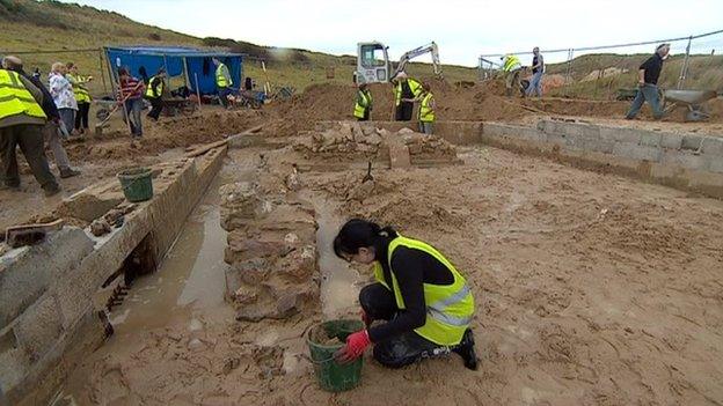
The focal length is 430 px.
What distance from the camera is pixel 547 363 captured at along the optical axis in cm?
286

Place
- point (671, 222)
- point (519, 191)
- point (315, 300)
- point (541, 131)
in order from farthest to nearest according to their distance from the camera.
point (541, 131) > point (519, 191) > point (671, 222) > point (315, 300)

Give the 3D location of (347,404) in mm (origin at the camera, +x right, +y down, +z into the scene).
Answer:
(-84, 1176, 2492)

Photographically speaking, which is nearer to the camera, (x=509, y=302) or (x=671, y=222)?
(x=509, y=302)

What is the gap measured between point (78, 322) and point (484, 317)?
295cm

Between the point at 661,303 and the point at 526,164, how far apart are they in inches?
206

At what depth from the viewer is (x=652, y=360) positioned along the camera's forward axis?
2.86 metres

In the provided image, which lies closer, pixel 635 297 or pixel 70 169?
pixel 635 297

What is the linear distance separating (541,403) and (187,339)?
8.10 feet

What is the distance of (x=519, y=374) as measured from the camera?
2764mm

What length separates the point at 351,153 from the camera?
332 inches

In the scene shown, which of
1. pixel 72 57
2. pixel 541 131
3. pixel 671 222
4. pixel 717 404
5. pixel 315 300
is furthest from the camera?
pixel 72 57

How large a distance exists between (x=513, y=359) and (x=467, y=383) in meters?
0.45

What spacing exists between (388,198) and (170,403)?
4.05 meters

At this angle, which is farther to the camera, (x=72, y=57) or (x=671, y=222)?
(x=72, y=57)

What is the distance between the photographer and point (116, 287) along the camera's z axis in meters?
3.97

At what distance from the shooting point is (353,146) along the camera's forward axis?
8469mm

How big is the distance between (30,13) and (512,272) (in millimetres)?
37985

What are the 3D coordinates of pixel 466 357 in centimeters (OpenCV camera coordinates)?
(69, 102, 280)

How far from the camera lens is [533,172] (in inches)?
305

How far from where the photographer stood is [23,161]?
7.73m

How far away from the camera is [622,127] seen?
7.32 m

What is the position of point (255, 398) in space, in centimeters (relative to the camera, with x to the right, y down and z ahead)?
(-64, 118, 258)
